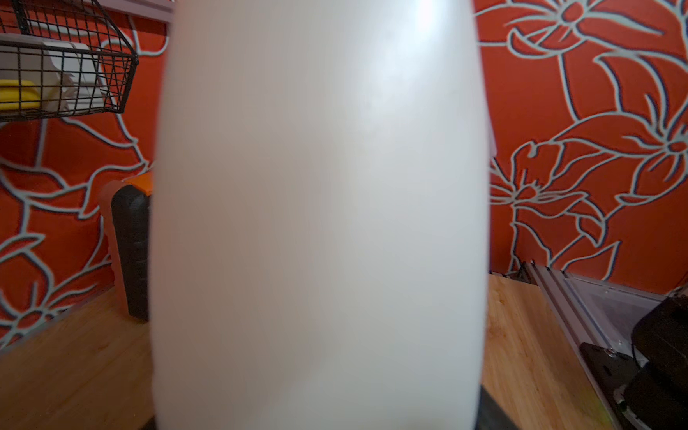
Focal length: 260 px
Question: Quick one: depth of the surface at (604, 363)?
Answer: about 0.389m

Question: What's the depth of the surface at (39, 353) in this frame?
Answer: about 0.310m

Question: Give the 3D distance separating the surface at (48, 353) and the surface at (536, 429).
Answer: about 0.582m

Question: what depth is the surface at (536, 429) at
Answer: about 0.310m

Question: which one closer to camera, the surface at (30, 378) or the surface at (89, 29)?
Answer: the surface at (30, 378)

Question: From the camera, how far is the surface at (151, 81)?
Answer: about 0.435m

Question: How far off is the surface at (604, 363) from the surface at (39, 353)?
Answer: about 0.745m

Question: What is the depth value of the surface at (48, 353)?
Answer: about 0.311m

